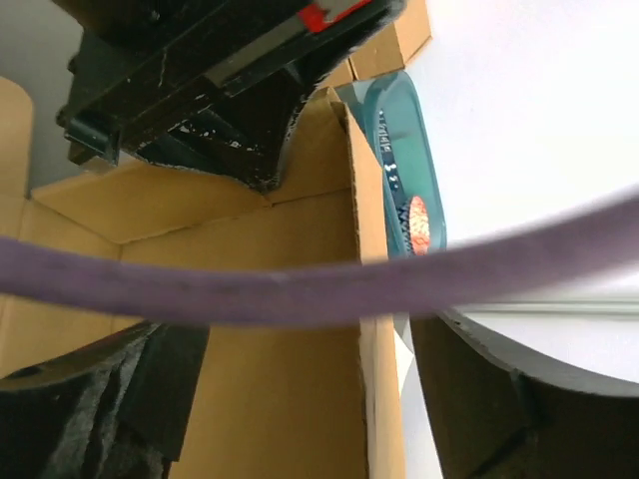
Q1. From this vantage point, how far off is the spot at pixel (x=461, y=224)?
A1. 76.3cm

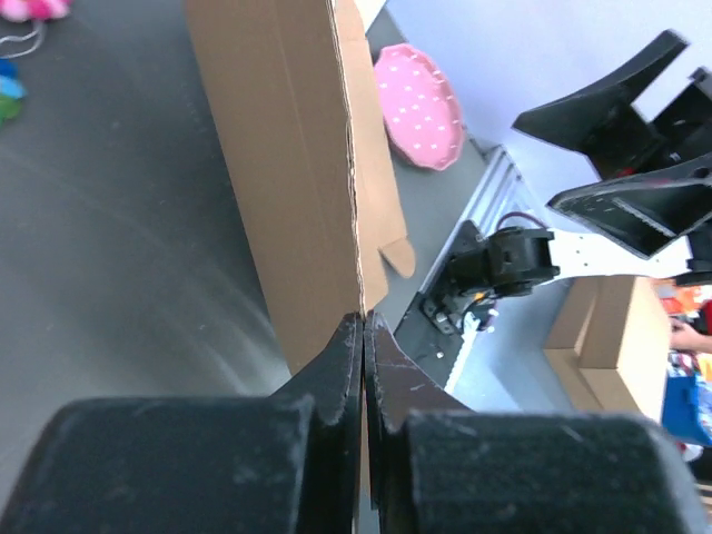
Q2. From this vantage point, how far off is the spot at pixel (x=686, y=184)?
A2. 25.3cm

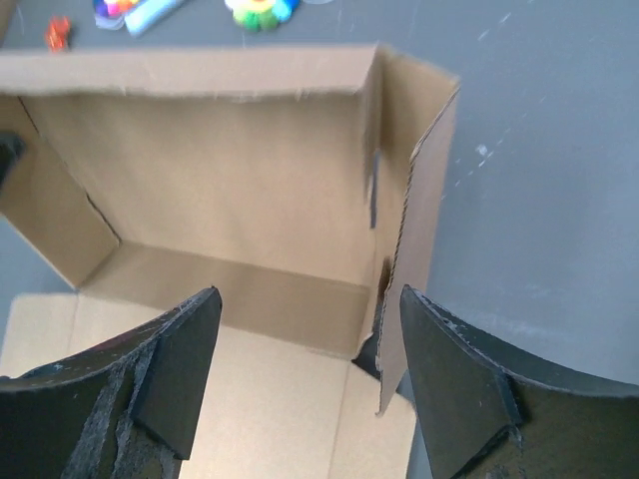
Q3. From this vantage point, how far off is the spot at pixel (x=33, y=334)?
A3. 34.9cm

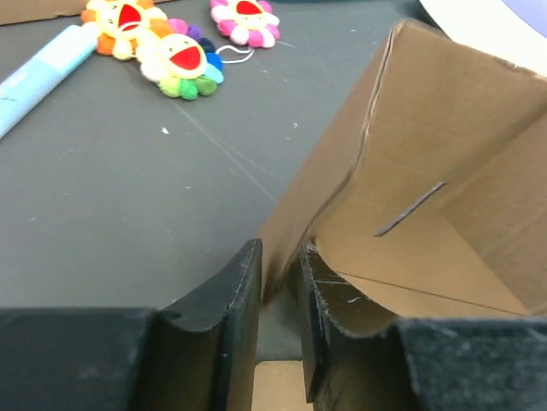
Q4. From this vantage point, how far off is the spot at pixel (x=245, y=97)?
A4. 31.7cm

